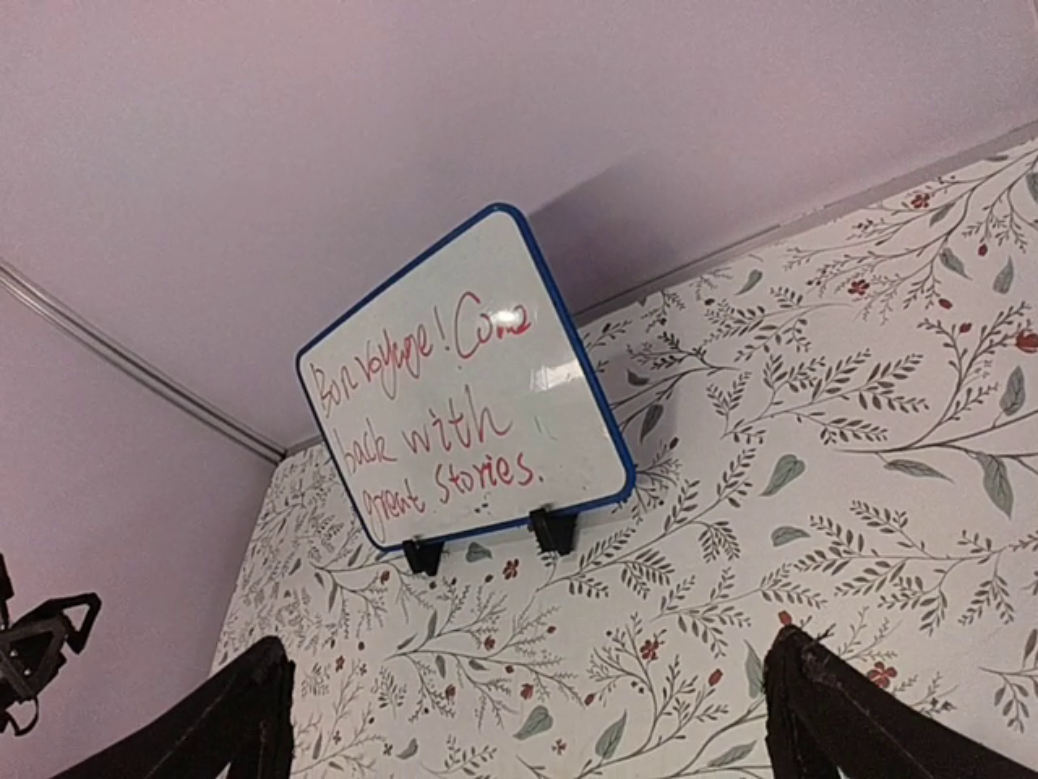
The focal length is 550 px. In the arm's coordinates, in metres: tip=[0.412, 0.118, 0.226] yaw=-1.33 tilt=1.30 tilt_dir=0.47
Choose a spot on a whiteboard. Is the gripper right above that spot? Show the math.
Whiteboard: at (463, 414)
Going straight down, the gripper lands at: (814, 724)
Gap right in the picture ≈ -0.162 m
Gap up in the picture ≈ 0.242 m
Picture right, in the arm's axes = (cos(yaw), sin(yaw)) = (cos(-1.33), sin(-1.33)) = (0.238, -0.971)
Picture up, in the arm's axes = (-sin(yaw), cos(yaw)) = (0.971, 0.238)
Move = gap right × picture right + gap up × picture up = -0.162 × (0.238, -0.971) + 0.242 × (0.971, 0.238) = (0.196, 0.215) m
New position = tip + move = (0.412, 0.118) + (0.196, 0.215) = (0.608, 0.333) m
Distance to move = √(0.196² + 0.215²) = 0.291 m
Lined up (within 0.02 m)? 0.291 ≥ 0.02, so no
